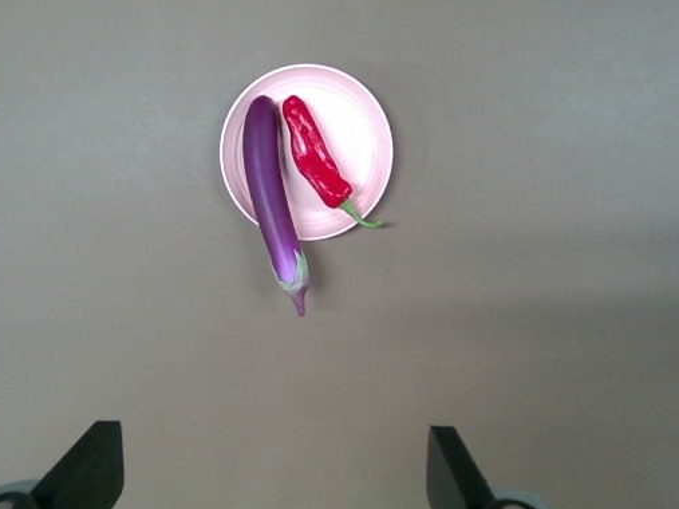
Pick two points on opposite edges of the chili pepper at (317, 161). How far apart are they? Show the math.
Actual span: about 15.7 cm
Opposite edges: (283, 107), (357, 223)
Apparent span = sqrt((357 - 283)^2 + (223 - 107)^2) = 138 px
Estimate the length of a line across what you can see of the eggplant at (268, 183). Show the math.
Actual span: about 22.5 cm
Opposite edges: (253, 101), (291, 298)
Apparent span = sqrt((291 - 253)^2 + (298 - 101)^2) = 201 px
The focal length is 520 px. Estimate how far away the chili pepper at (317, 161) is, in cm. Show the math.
Depth = focal length * actual span / apparent span = 520 * 15.7 / 138 = 59.2 cm
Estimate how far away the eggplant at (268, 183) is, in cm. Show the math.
Depth = focal length * actual span / apparent span = 520 * 22.5 / 201 = 58.2 cm
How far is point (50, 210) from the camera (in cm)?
65.0
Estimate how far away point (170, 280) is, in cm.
65.4
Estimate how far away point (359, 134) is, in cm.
60.1
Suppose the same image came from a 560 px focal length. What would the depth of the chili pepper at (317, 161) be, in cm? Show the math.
Depth = focal length * actual span / apparent span = 560 * 15.7 / 138 = 63.7 cm
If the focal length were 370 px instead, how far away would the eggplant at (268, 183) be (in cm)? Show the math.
Depth = focal length * actual span / apparent span = 370 * 22.5 / 201 = 41.4 cm
